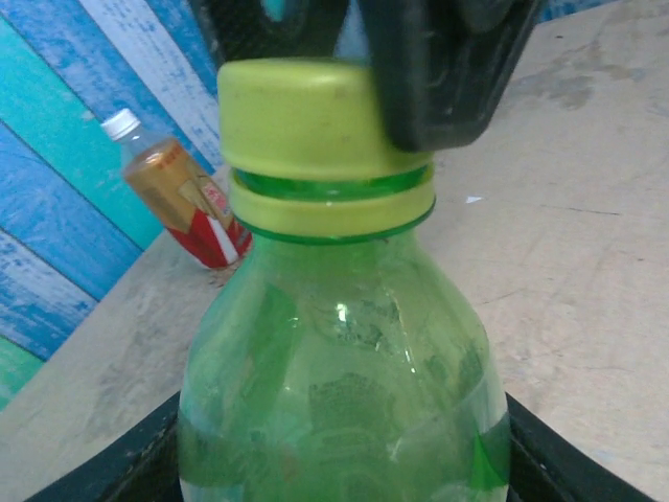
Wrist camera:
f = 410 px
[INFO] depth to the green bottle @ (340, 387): 5.4 cm.
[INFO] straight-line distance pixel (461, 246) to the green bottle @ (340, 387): 28.6 cm.
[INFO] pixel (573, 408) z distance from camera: 20.8 cm.
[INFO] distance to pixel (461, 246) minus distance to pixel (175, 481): 25.5 cm.
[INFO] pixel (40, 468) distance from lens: 36.7 cm.
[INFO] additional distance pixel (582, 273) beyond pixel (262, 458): 20.3 cm.
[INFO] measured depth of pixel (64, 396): 42.9 cm.
